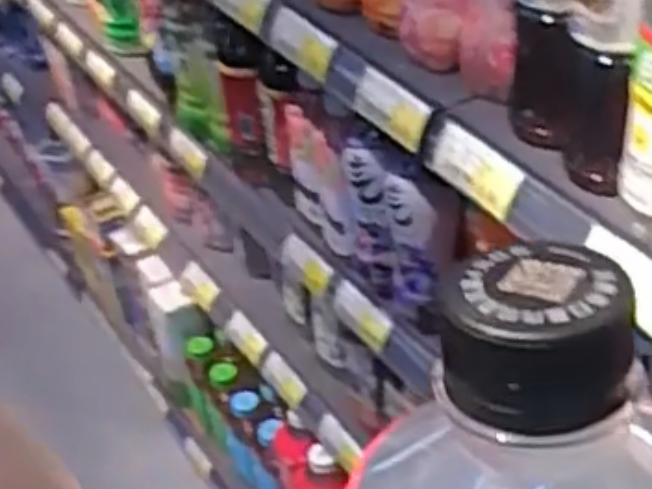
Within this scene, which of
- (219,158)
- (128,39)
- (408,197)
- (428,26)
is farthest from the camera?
(128,39)

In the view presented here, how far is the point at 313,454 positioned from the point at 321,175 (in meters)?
0.47

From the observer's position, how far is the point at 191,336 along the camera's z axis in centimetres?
174.0

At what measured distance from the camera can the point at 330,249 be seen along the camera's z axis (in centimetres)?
109.9

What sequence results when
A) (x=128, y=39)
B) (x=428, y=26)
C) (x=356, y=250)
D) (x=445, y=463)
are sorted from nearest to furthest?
(x=445, y=463) → (x=428, y=26) → (x=356, y=250) → (x=128, y=39)

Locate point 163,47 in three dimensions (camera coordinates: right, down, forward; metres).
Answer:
(-0.190, -0.233, 1.296)

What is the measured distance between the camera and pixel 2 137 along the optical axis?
258.9 cm

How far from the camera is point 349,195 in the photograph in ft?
3.35

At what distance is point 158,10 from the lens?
126.5cm

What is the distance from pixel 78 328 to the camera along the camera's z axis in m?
2.27

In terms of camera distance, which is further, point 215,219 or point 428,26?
point 215,219

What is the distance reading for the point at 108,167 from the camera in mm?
1775

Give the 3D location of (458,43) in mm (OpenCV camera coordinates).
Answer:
(98, -149, 793)

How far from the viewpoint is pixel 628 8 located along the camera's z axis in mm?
599

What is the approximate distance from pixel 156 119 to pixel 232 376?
45.7cm

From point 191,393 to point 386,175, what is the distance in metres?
0.94

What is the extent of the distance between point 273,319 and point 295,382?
154mm

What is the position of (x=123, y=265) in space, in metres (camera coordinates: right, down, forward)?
(-0.349, 0.037, 1.899)

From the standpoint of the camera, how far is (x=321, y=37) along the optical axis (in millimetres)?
891

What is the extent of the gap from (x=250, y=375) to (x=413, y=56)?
88.7 cm

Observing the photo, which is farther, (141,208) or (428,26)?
(141,208)

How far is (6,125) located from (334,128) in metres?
1.65

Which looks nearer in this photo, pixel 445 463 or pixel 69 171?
pixel 445 463
